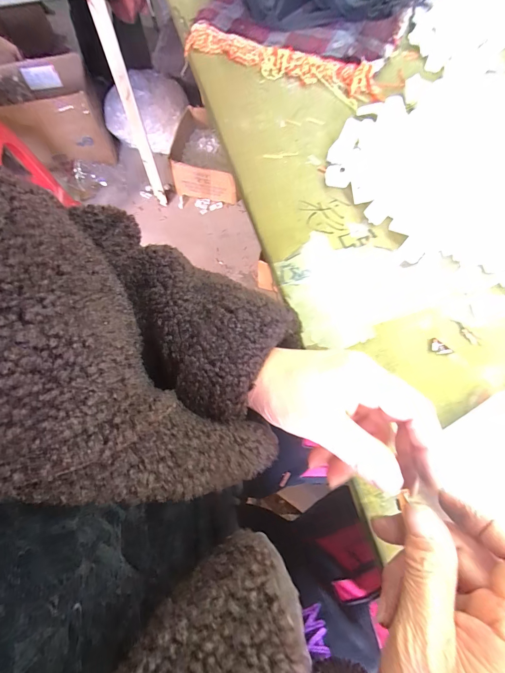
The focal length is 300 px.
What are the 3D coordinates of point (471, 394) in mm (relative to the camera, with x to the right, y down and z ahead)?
(191, 51, 263)

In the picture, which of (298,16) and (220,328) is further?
(298,16)

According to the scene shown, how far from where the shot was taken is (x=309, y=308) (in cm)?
29.6

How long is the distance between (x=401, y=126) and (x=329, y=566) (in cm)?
54.3

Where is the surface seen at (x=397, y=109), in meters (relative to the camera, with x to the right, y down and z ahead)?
(0.168, -0.265, 0.351)

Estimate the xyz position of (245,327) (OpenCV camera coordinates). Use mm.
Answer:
(-4, -6, 189)

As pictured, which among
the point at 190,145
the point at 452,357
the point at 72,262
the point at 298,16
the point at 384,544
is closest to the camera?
the point at 72,262

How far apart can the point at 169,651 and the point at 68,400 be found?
0.095 metres

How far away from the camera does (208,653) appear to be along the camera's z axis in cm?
10.3

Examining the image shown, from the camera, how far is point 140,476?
0.424 ft

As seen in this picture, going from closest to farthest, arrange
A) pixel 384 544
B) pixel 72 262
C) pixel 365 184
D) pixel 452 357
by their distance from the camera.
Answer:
pixel 72 262, pixel 384 544, pixel 452 357, pixel 365 184

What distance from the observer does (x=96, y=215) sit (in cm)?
24.4

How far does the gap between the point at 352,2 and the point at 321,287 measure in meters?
0.437

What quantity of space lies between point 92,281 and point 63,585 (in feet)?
0.438

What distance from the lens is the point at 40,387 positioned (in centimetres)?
10.5

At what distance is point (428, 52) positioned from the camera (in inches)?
16.99

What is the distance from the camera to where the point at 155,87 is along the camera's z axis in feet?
3.917

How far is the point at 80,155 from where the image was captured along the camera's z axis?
1.297 m

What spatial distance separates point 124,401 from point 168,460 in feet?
0.110

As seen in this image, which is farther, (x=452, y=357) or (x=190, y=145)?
(x=190, y=145)

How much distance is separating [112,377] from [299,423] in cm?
10.7

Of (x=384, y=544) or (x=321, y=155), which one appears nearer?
(x=384, y=544)

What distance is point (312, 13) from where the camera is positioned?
0.429 metres
